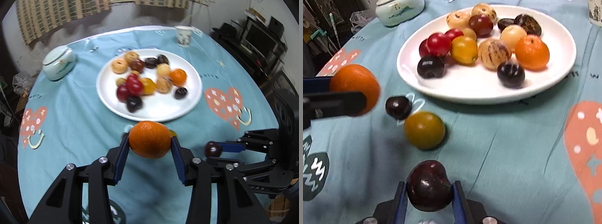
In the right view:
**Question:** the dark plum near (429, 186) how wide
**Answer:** 2.6 cm

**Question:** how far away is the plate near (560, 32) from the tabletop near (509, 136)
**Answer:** 18.4 cm

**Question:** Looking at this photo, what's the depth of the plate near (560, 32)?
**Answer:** 18.6 cm

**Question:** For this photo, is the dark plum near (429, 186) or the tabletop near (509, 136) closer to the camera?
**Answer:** The dark plum

